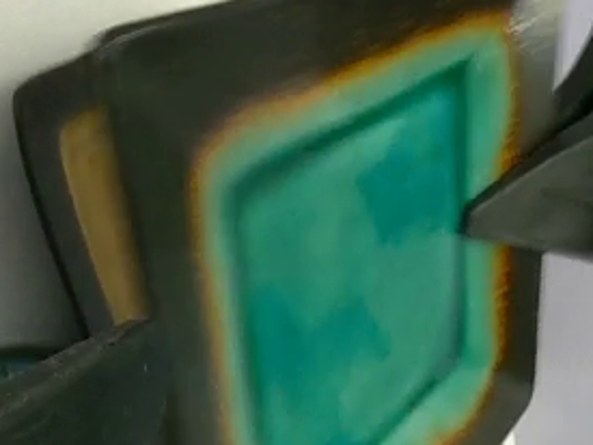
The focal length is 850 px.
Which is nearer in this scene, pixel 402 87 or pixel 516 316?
pixel 402 87

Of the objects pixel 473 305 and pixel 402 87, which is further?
pixel 473 305

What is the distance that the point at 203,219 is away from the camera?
0.20 metres

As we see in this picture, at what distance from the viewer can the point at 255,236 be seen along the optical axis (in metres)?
0.21

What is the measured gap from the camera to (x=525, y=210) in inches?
12.07

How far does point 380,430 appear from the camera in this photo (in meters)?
0.28

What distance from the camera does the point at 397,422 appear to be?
28.7 centimetres

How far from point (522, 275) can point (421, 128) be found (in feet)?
0.36

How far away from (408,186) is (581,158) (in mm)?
86

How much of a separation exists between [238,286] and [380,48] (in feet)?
0.24

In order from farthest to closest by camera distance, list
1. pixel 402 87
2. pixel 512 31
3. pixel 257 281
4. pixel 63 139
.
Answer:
pixel 63 139 → pixel 512 31 → pixel 402 87 → pixel 257 281

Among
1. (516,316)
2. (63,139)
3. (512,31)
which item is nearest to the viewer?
(512,31)

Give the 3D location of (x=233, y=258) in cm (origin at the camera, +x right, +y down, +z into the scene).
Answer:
(-1.4, 0.9, 20.7)

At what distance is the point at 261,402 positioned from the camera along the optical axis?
22.5cm

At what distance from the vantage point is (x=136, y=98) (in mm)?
174

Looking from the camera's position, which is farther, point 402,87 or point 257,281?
point 402,87

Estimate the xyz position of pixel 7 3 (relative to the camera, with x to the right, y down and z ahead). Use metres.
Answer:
(-0.120, -0.092, 0.383)

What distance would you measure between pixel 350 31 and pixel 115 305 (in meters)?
0.22

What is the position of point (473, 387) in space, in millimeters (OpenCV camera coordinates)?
(70, 65, 327)

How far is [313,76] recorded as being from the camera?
0.21 metres

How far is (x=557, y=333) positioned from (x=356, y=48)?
703 millimetres

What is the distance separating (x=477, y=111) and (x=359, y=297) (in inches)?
2.98

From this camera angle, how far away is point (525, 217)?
0.31 meters
